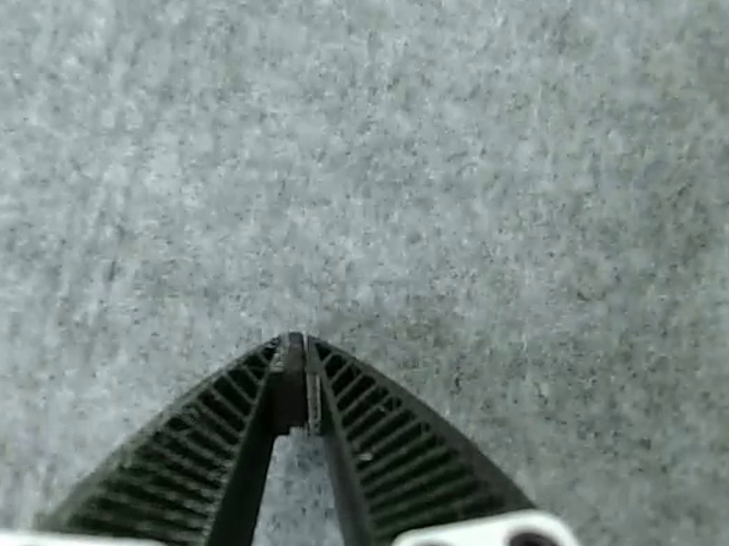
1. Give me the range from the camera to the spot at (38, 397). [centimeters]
13.3 cm
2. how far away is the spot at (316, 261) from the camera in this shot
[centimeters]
13.5 cm
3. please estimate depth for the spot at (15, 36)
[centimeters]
13.6 cm
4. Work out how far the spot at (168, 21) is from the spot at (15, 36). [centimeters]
3.5 cm
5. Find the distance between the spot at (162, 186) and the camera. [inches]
5.3 in
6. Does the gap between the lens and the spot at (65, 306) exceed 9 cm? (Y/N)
Y
